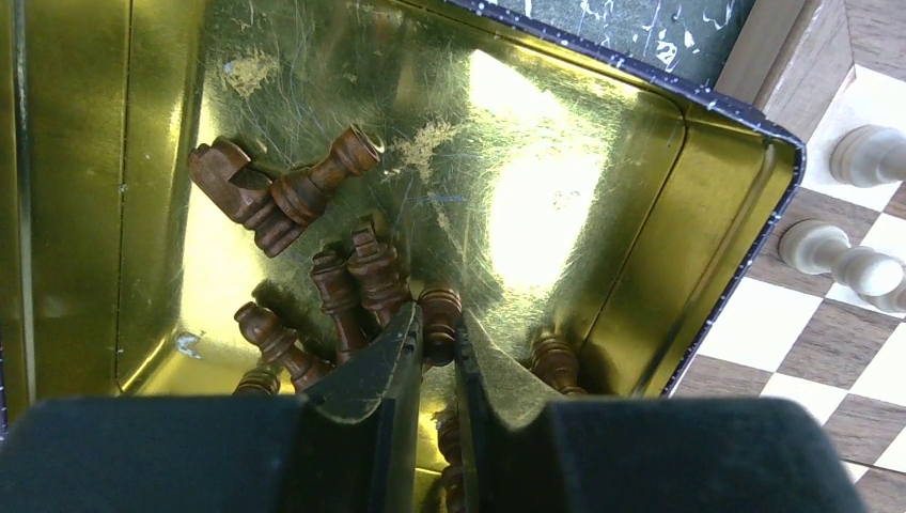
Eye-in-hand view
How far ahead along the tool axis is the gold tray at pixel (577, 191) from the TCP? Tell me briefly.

3.2 cm in the pointing direction.

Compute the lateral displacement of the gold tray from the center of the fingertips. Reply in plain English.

4.6 cm to the right to line up with the gold tray.

